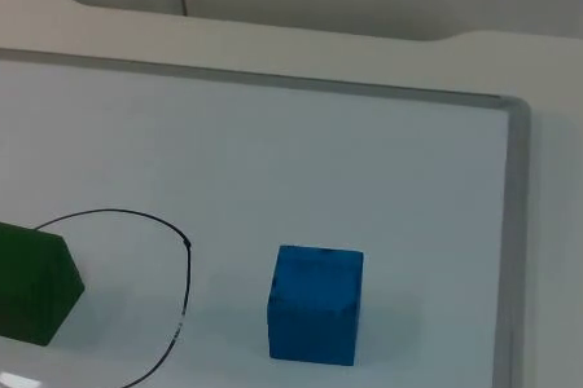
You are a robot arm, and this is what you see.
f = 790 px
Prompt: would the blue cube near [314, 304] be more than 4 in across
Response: No.

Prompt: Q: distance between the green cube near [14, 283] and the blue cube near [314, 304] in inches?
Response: 7

